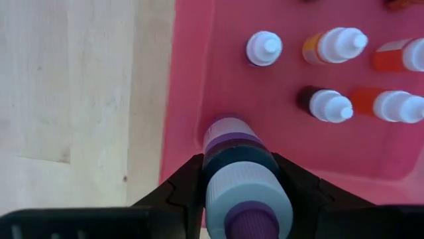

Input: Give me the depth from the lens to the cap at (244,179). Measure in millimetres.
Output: 63
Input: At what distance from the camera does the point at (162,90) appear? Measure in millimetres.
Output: 155
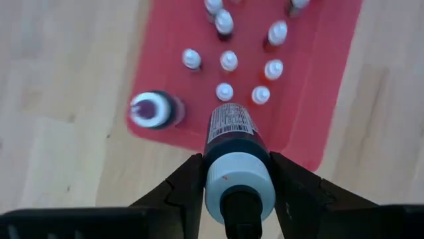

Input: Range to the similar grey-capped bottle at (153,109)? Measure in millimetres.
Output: 187
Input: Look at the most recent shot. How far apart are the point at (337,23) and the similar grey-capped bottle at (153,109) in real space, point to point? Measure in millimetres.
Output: 244
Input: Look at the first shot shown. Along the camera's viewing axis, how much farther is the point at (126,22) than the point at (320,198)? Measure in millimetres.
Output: 83
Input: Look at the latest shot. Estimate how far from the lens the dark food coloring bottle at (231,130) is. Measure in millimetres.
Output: 107
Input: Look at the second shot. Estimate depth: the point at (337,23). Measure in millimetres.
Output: 261
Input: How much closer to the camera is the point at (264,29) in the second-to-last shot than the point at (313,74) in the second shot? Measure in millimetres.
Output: 121
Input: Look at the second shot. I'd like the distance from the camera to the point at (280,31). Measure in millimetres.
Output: 219
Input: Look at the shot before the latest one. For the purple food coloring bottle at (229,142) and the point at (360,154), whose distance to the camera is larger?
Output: point at (360,154)
